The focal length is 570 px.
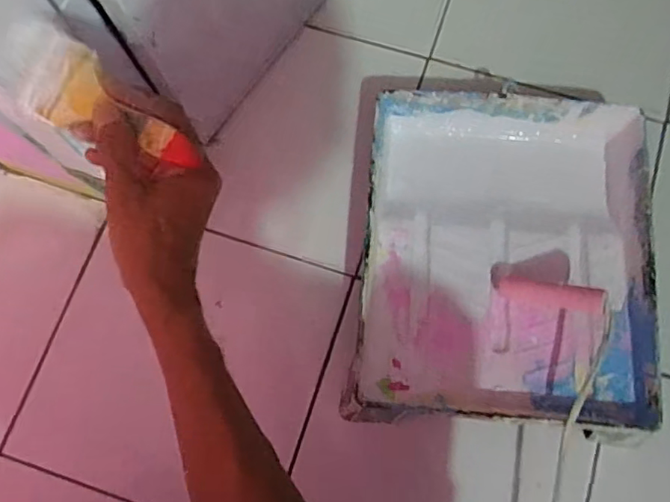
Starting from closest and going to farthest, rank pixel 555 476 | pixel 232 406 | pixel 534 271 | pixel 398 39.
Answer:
pixel 232 406 → pixel 555 476 → pixel 534 271 → pixel 398 39

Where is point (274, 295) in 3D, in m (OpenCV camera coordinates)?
(-0.067, 0.049, 0.632)

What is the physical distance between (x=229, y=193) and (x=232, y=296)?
12.4cm

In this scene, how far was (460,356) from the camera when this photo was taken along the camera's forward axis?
0.574 metres

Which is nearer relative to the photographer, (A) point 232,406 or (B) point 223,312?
(A) point 232,406

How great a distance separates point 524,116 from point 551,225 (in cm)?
12.7

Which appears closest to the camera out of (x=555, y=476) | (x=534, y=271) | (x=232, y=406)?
(x=232, y=406)

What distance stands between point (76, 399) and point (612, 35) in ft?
2.778

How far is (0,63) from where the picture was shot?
40.1 cm

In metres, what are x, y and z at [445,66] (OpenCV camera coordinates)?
(0.142, -0.236, 0.725)

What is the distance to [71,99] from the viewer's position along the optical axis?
0.382 meters

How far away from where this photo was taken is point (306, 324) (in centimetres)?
62.1

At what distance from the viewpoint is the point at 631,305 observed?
1.865 ft

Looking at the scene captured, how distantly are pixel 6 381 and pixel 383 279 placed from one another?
42.6 cm

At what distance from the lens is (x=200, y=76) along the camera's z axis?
2.018 ft

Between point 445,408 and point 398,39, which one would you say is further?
point 398,39

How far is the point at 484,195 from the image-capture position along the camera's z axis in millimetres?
636

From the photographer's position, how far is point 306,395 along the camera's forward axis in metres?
0.602

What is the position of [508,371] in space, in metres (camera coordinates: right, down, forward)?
(0.174, 0.121, 0.566)

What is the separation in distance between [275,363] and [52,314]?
0.855ft

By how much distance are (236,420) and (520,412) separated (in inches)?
11.03

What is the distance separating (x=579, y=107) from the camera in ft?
2.055

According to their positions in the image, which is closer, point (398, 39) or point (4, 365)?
point (4, 365)
